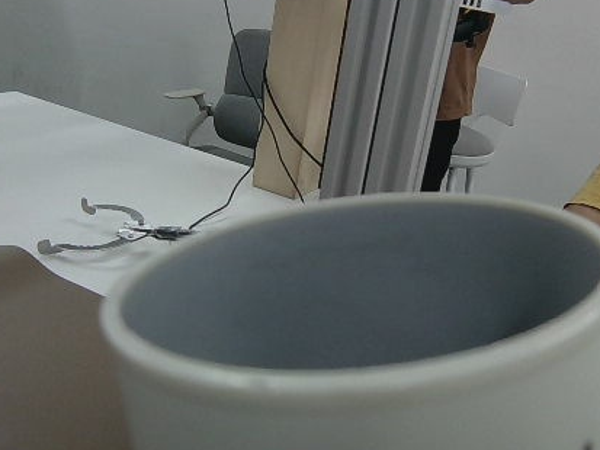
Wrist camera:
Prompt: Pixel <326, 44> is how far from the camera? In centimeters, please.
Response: Depth: 114.3 centimeters.

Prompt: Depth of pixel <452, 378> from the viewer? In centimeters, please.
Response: Approximately 8.0 centimeters.

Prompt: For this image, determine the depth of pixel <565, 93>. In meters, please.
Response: It's 2.152 meters away.

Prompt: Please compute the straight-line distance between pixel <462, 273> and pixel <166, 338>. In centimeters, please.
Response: About 6.6 centimeters, straight-line.

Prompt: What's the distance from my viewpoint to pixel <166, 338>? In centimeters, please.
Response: Close to 12.6 centimeters.

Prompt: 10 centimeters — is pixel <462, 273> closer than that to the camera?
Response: nope

